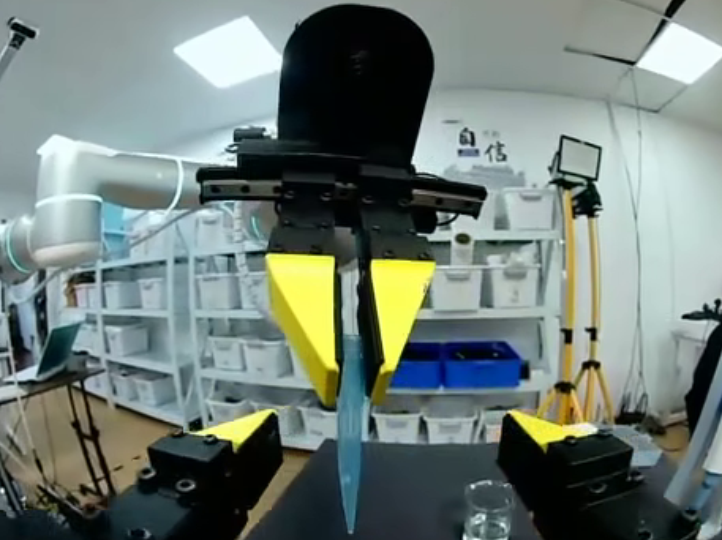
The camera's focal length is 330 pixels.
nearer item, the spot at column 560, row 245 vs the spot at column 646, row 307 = the spot at column 560, row 245
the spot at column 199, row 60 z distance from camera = 1.73 m
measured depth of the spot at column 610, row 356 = 1.87 m
